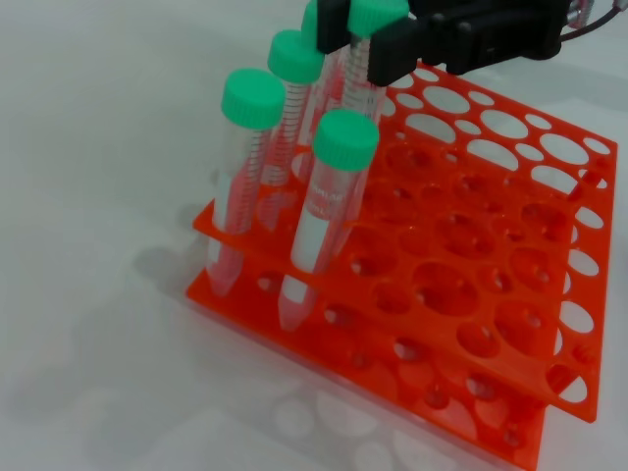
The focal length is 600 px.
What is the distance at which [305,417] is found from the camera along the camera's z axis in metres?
0.240

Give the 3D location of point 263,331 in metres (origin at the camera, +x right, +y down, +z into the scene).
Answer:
(-0.019, 0.040, 0.256)

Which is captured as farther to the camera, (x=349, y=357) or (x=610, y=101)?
(x=610, y=101)

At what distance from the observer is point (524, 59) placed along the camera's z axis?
51.7 centimetres

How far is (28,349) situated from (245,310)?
0.086 m

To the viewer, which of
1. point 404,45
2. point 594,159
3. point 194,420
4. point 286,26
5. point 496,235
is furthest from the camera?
point 286,26

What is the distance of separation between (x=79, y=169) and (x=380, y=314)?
0.178 m

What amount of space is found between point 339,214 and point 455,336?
0.064m

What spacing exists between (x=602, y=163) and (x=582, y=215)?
1.88 inches

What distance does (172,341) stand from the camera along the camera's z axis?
0.819 feet

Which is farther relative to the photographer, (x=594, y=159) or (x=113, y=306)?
(x=594, y=159)

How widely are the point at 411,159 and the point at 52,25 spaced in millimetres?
250

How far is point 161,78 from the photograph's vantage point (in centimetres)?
37.5

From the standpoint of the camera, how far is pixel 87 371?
9.16 inches

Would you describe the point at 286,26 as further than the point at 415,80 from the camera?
Yes

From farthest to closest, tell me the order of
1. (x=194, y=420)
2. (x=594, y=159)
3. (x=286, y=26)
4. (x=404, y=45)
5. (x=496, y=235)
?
(x=286, y=26), (x=594, y=159), (x=496, y=235), (x=194, y=420), (x=404, y=45)

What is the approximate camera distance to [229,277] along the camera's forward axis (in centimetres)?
25.1

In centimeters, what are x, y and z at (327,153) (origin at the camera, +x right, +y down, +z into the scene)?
(0.6, -2.7, 18.8)

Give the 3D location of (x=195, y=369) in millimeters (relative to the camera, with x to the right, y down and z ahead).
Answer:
(-45, 53, 243)

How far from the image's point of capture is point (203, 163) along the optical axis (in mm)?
330

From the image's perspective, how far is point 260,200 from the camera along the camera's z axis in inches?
9.94

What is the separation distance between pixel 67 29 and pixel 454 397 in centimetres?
32.5

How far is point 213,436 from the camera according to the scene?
0.743 ft
